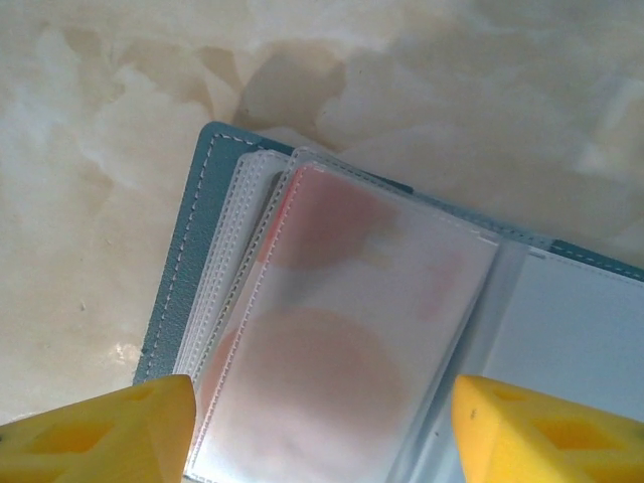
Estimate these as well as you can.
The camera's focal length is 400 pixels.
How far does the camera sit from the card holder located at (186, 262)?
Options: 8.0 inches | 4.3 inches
4.3 inches
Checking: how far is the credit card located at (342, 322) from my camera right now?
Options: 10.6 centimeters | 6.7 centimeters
10.6 centimeters
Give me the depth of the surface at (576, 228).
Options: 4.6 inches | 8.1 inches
4.6 inches
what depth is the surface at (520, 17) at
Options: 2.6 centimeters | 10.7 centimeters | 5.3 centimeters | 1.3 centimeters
10.7 centimeters
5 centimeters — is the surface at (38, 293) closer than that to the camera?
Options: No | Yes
No
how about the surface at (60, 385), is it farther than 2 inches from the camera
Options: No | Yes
Yes
